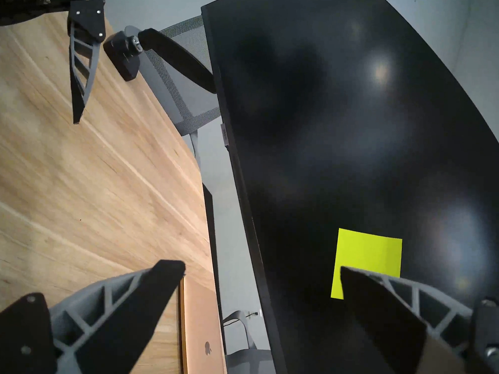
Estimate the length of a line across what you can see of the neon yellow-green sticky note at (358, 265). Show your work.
True size ≈ 7.4 cm
Edges: (334, 263), (400, 271)
Size in the image = √((400 − 334)² + (271 − 263)²) = 66 px
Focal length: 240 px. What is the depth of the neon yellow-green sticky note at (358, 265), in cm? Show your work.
Distance = focal length × true size ÷ size in the image = 240 × 7.4 ÷ 66 = 26.9 cm
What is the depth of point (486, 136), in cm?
26.8
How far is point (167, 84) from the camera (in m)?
1.048
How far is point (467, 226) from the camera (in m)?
0.248
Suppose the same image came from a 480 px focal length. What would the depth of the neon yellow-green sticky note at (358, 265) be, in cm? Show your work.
Distance = focal length × true size ÷ size in the image = 480 × 7.4 ÷ 66 = 53.8 cm
